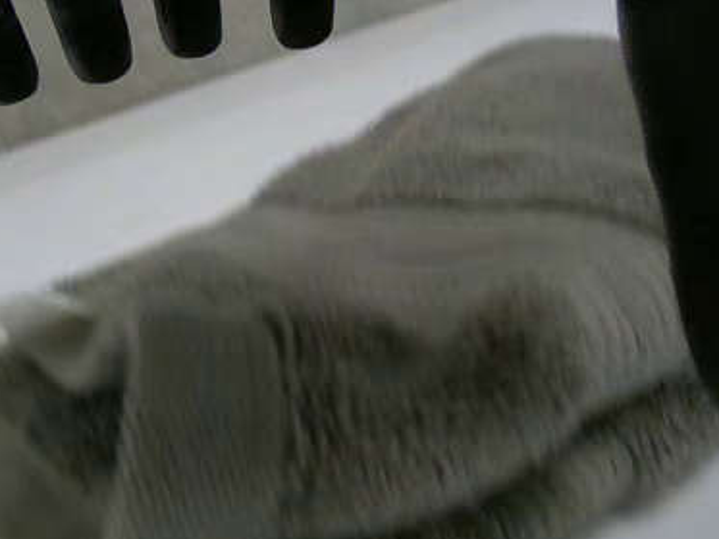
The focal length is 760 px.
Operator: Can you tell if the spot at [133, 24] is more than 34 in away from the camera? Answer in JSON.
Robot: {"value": false}
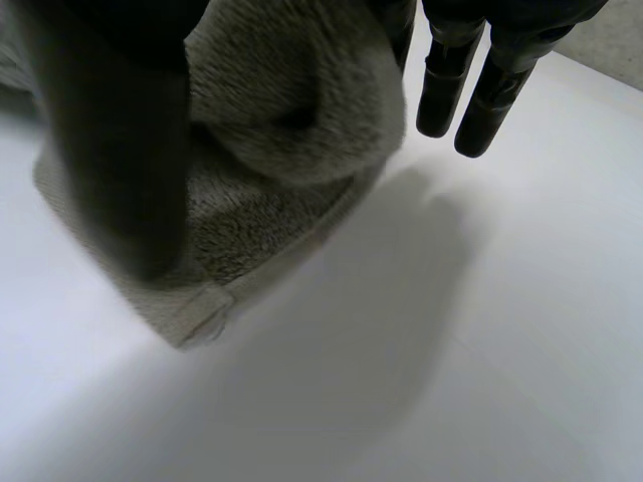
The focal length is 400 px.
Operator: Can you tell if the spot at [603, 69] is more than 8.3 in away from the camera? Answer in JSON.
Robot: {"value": true}
